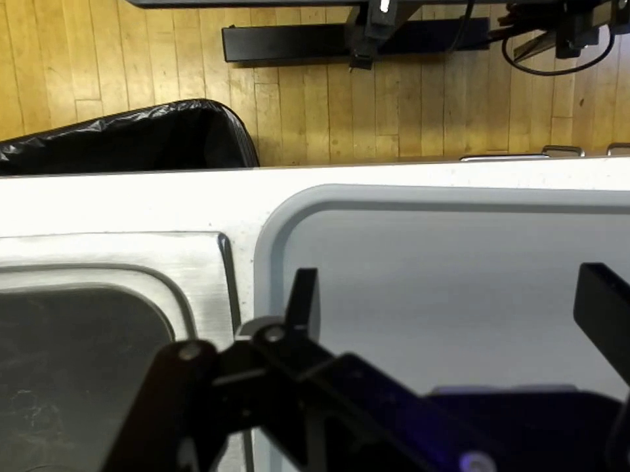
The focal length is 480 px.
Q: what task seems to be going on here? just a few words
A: unclear, maybe reaching over a sink area
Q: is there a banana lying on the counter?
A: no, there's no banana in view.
Q: how far is it the tray at (449, 299) to the point at (537, 360)
(Unit: millimeters) Number only.
A: 95
Q: Is the point at (537, 360) more remote from the camera than the point at (411, 107)?
A: no
Q: Camera-to-tray at (449, 299) range in millimeters? Number only.
A: 368
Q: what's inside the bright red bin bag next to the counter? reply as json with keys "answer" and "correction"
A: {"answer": null, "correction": "the bag is black, not red, and nothing can be made out inside it"}
